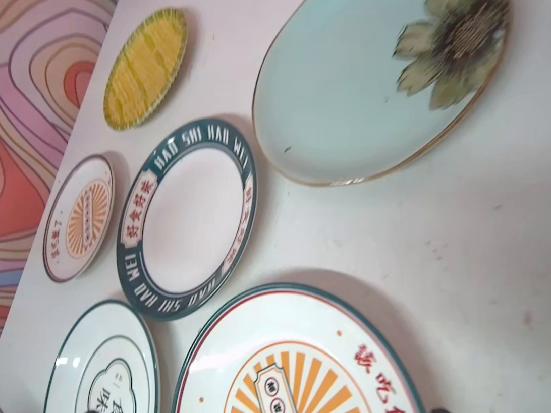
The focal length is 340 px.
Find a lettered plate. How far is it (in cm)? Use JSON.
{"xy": [189, 205], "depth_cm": 37.2}
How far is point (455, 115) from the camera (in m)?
0.212
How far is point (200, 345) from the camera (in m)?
0.289
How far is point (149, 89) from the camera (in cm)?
47.6
